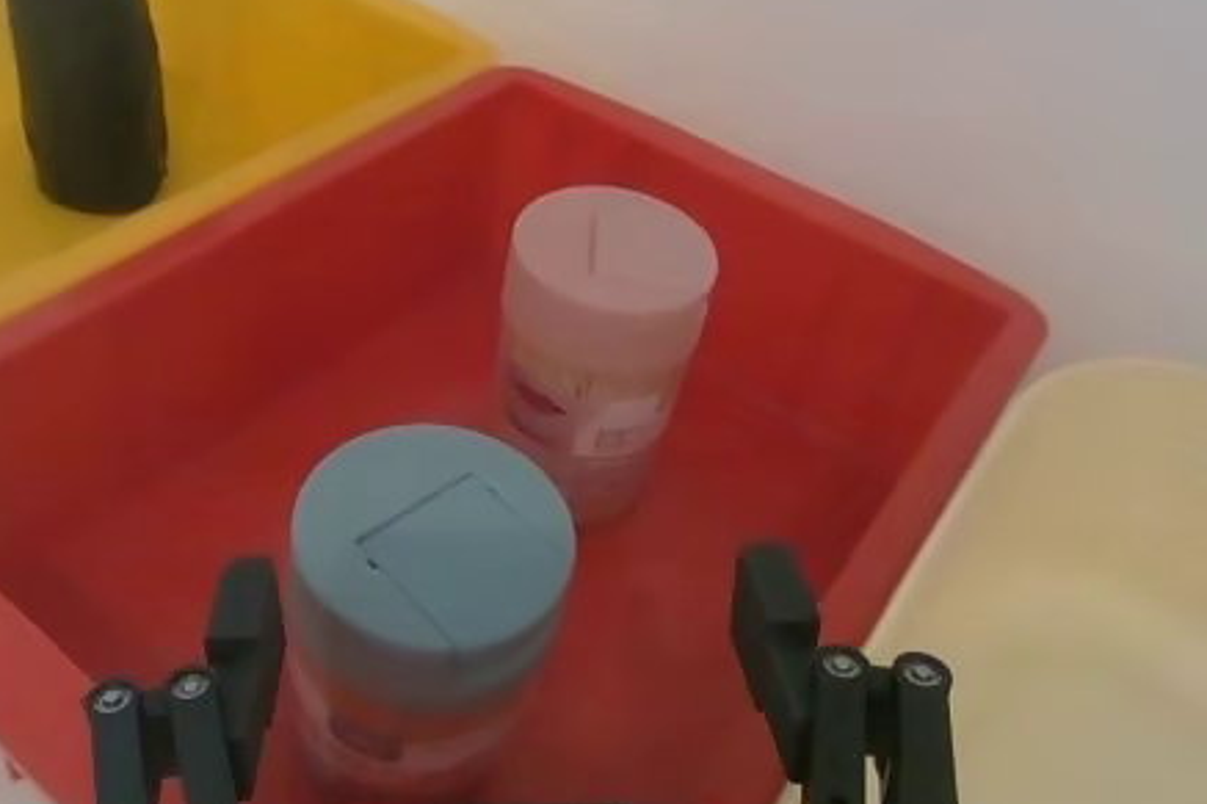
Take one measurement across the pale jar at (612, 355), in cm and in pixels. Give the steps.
Actual span ~ 4.7 cm
Opposite edges: (501, 323), (684, 377)
Span in the image = sqrt((684 - 501)**2 + (377 - 323)**2) = 191 px
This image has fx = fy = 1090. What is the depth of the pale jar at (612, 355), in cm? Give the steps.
Distance from the camera = focal length * actual span / span in the image = 1090 * 4.7 / 191 = 26.8 cm
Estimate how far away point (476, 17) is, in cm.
42.0
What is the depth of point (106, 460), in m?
0.273
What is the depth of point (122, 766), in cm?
13.5
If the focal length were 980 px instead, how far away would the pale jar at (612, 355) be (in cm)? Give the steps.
Distance from the camera = focal length * actual span / span in the image = 980 * 4.7 / 191 = 24.1 cm
